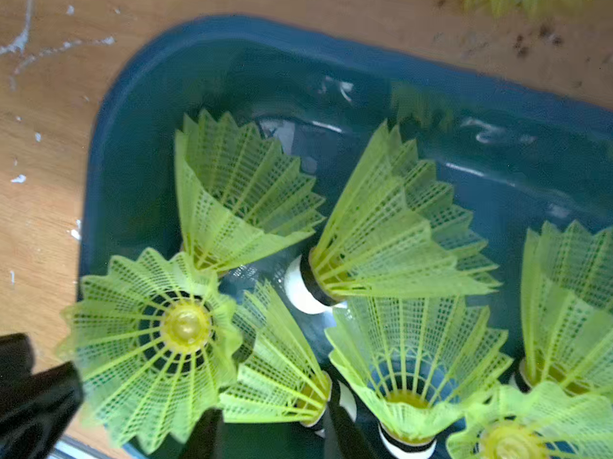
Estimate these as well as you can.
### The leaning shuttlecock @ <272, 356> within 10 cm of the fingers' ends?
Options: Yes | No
Yes

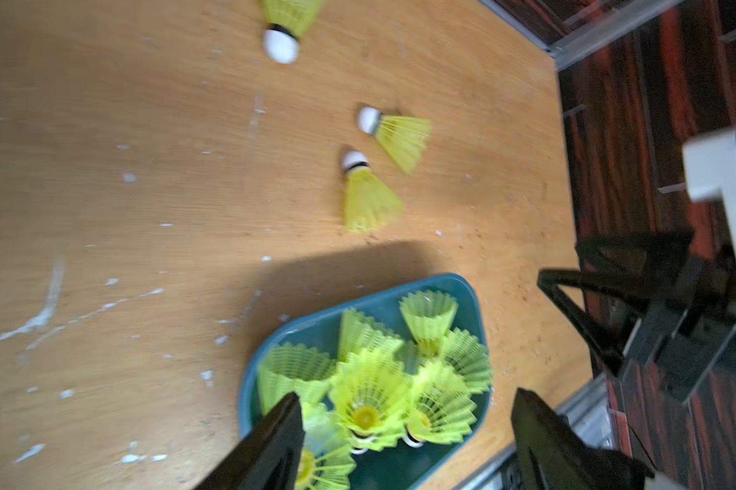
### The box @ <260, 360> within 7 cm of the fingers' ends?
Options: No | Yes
No

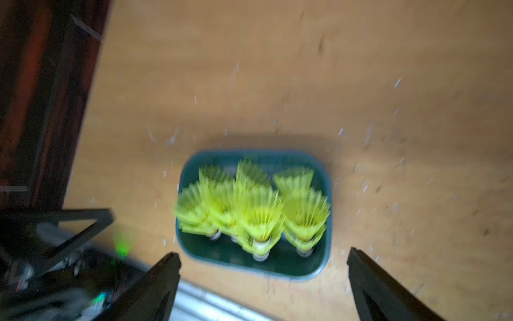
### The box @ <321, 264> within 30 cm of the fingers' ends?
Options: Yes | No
Yes

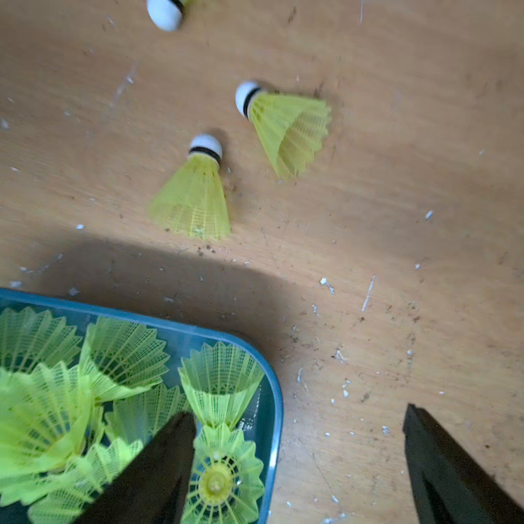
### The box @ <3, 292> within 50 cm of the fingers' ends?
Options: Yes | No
Yes

